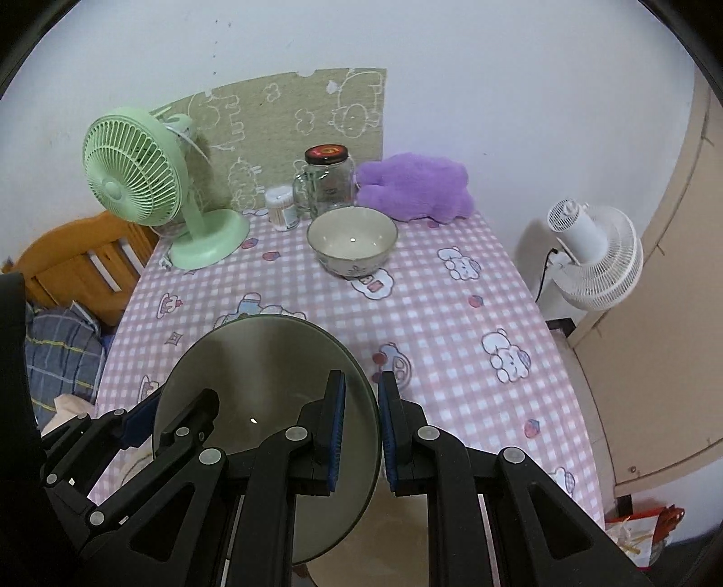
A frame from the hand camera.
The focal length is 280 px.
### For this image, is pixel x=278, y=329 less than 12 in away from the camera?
Yes

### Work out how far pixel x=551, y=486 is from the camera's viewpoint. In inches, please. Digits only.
1.9

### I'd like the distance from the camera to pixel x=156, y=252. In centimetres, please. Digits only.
47.1

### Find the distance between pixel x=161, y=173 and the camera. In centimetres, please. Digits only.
25.5

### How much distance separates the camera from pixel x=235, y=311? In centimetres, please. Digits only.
37.7

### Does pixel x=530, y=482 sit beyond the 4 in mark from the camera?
No

